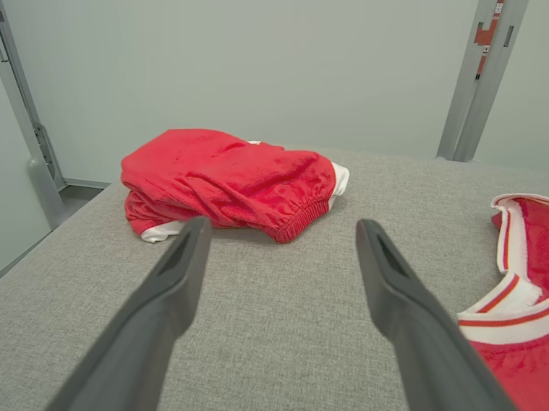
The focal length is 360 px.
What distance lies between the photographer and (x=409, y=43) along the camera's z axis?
25.67 inches

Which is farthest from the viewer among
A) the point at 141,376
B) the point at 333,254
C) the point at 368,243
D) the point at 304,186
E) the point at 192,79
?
the point at 192,79

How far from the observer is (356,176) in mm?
392

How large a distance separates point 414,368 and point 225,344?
0.169 meters

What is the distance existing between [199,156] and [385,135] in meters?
0.500

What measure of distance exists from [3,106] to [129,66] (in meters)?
0.260

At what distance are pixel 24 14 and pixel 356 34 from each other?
2.335ft

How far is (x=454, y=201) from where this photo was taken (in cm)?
34.9

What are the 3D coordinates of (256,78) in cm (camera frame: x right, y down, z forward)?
(-3.7, -26.5, 73.7)

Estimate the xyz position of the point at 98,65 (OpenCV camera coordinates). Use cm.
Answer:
(-39.3, -31.3, 78.1)

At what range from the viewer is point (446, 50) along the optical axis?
64.7 centimetres

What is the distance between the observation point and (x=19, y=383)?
199 mm

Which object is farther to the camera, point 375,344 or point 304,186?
point 304,186

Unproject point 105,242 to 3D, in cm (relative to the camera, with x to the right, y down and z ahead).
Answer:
(-14.7, 3.2, 30.6)

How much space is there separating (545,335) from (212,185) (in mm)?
246

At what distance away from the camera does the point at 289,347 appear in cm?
21.6

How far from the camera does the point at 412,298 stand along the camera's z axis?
0.252ft

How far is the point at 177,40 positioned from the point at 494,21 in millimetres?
594

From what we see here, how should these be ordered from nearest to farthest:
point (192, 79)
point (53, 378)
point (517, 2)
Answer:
point (53, 378) → point (517, 2) → point (192, 79)

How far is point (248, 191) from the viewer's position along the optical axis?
0.294m

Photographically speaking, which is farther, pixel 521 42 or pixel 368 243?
pixel 521 42

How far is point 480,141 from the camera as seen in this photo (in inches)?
28.35
